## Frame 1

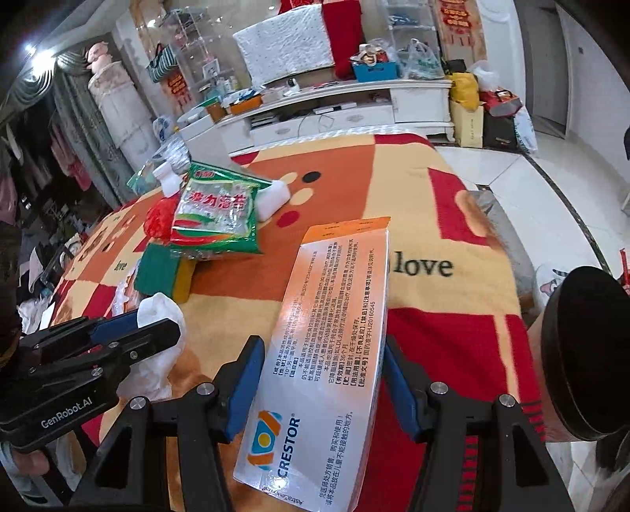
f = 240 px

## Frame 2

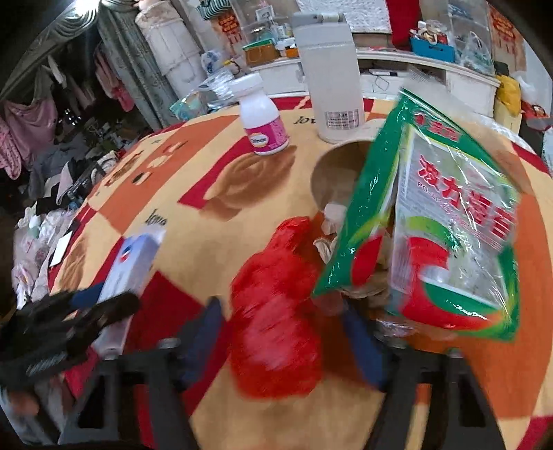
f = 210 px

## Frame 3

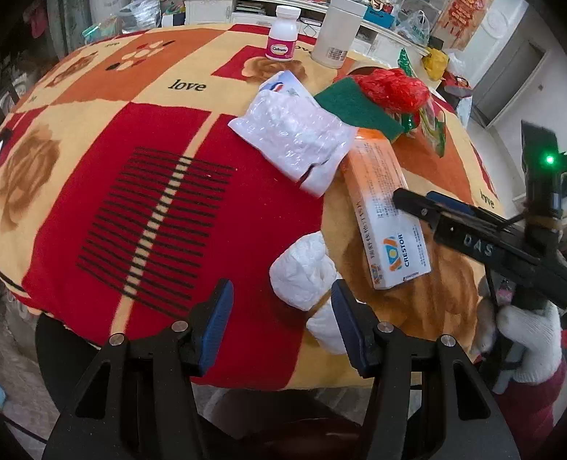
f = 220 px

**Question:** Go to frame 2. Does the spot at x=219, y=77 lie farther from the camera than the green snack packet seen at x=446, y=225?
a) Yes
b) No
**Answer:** a) Yes

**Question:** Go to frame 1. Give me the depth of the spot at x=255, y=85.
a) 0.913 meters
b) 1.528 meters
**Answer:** b) 1.528 meters

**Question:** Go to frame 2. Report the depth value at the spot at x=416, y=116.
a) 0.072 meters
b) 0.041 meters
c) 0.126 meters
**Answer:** a) 0.072 meters

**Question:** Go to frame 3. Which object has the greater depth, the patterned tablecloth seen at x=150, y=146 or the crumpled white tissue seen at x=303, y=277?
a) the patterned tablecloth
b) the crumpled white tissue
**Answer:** a) the patterned tablecloth

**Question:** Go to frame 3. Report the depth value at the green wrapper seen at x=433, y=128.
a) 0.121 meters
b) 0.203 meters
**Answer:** b) 0.203 meters

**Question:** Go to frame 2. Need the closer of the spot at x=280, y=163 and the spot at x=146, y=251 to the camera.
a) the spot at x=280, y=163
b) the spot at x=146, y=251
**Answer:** b) the spot at x=146, y=251

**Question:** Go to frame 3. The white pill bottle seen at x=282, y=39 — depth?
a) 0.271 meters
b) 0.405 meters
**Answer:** a) 0.271 meters

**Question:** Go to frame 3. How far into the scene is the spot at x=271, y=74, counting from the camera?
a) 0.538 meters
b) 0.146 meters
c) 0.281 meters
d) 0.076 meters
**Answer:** c) 0.281 meters

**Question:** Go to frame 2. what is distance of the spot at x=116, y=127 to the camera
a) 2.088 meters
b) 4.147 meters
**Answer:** a) 2.088 meters

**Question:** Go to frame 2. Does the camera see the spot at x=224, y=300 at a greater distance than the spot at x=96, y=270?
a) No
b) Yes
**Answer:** a) No

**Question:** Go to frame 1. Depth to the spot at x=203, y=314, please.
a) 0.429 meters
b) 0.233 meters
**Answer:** b) 0.233 meters

